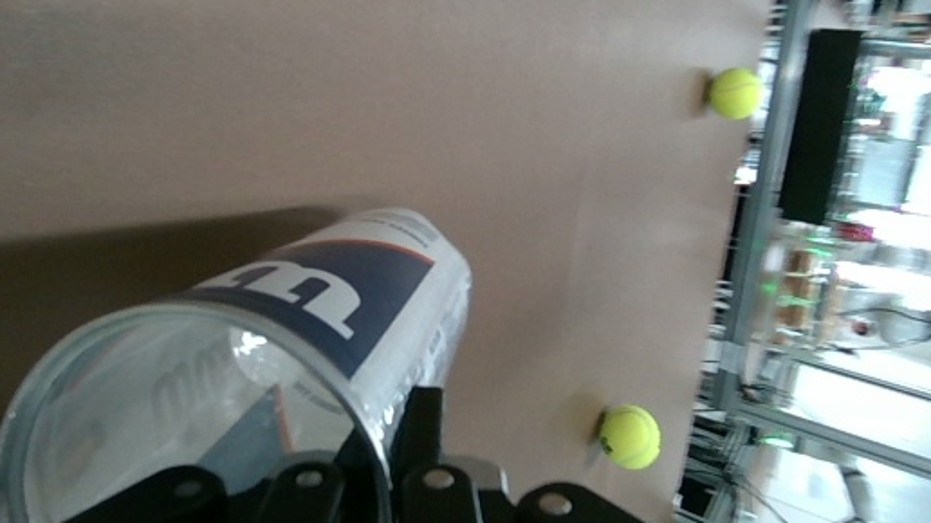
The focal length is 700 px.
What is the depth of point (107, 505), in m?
0.11
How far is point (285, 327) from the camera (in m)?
0.13
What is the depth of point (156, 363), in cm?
16.4
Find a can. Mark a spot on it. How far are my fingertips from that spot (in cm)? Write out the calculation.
Where the fingertips would meet: at (402, 454), depth ≈ 16.4 cm
Can: at (302, 348), depth ≈ 12.8 cm
Forward = object depth − fingertip depth = 12.8 − 16.4 = -3.6 cm
Right of the fingertips ≈ -1.6 cm
Down from the fingertips ≈ -3.3 cm
Straight-line distance = √(forward² + right² + down²) = √((-3.6)² + (-1.6)² + (-3.3)²) = 5.1 cm
